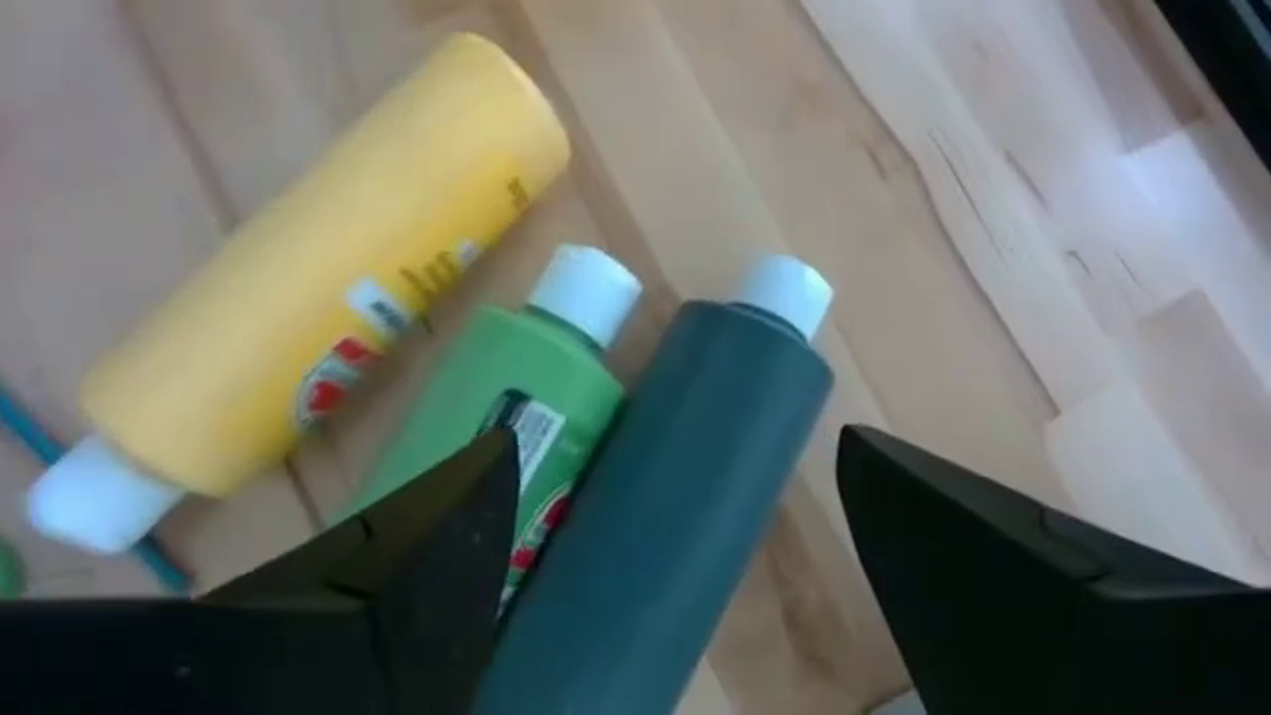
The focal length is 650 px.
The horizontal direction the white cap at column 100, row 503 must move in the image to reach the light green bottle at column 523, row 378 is right.
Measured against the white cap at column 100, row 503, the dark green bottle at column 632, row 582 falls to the right in the image.
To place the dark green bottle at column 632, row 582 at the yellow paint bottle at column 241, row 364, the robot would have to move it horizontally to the left in the image.
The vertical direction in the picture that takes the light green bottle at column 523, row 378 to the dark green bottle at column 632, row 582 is down.
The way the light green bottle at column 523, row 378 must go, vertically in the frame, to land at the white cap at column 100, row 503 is down.
